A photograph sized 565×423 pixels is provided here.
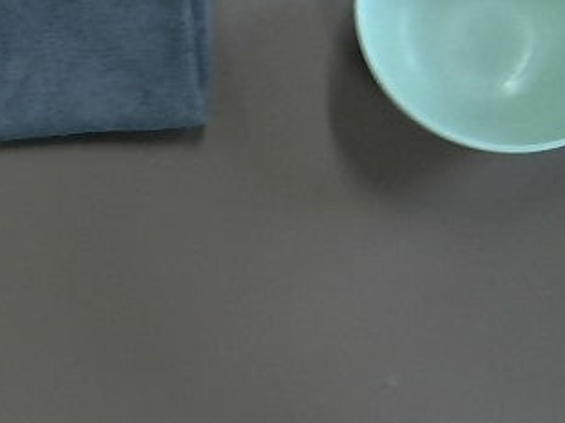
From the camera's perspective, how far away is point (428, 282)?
434 millimetres

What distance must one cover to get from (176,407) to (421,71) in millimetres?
211

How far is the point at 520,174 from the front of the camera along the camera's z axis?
0.44 m

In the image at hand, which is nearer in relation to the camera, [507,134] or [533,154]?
[507,134]

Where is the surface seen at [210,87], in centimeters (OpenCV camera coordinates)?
(-3.7, -6.5, 43.5)

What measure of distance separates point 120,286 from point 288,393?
0.10 m

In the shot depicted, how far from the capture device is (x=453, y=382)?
43.1cm

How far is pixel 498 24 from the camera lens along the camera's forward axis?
17.30 inches

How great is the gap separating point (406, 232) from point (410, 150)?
1.64 inches

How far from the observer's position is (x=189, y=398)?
0.42 m

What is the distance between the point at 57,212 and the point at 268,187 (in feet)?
0.36

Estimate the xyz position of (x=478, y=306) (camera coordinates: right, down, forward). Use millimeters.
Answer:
(97, 48, 435)

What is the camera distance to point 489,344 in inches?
17.07

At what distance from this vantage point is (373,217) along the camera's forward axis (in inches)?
17.14

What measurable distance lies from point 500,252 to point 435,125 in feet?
0.28

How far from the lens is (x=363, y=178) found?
0.44 m

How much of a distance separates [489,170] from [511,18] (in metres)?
0.08

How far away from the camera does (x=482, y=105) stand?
1.427 feet

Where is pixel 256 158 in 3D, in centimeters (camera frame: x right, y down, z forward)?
(-1.4, -2.8, 43.4)
